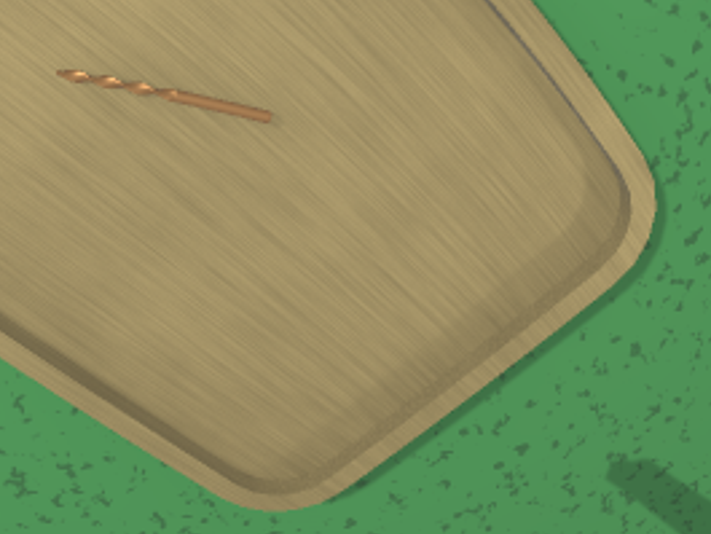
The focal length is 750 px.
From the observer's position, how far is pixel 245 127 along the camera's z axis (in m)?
0.180

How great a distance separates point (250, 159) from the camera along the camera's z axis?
0.184 metres

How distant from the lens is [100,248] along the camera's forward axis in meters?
0.189

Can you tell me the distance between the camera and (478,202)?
20.0 cm

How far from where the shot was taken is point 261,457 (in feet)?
0.764

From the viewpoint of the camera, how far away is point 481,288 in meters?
0.213

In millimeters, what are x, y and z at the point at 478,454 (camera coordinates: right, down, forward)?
(44, 64, 251)

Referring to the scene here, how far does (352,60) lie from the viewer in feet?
0.577

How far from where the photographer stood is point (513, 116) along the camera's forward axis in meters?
0.189
